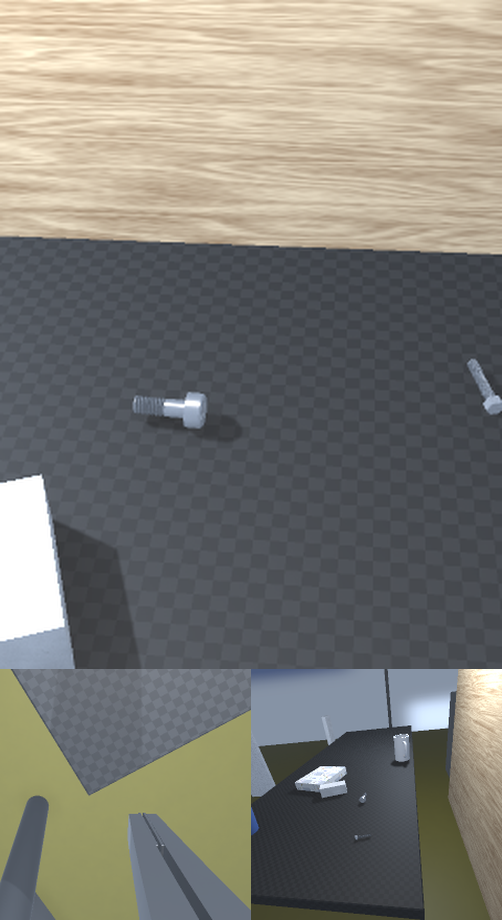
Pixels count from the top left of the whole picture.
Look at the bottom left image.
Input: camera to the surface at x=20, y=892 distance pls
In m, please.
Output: roughly 0.644 meters
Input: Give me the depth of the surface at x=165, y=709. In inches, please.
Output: roughly 10.6 inches
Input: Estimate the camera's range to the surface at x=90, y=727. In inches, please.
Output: roughly 10.3 inches
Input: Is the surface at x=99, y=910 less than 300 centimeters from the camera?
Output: yes
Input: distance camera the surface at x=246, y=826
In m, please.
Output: roughly 1.290 meters
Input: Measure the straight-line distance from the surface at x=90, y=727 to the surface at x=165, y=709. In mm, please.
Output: roughly 73 millimeters
